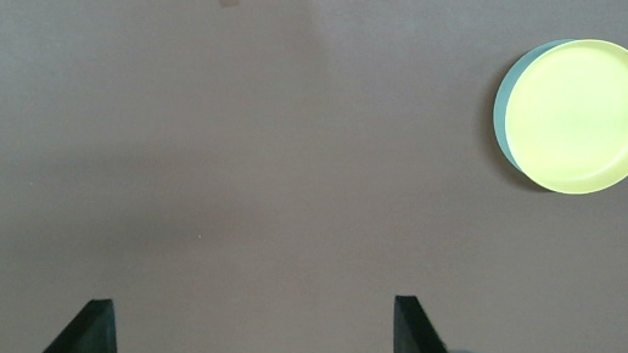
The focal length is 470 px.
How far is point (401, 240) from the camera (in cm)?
60.8
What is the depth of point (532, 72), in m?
0.571
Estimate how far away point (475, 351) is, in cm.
63.0
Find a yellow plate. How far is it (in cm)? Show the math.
Location: (583, 105)
Endpoints: (582, 40), (582, 192)
Size in the image = 192 − 40 = 152 px
Physical size ≈ 18.7 cm
Depth = focal length × physical size / size in the image = 470 × 18.7 / 152 = 57.8 cm
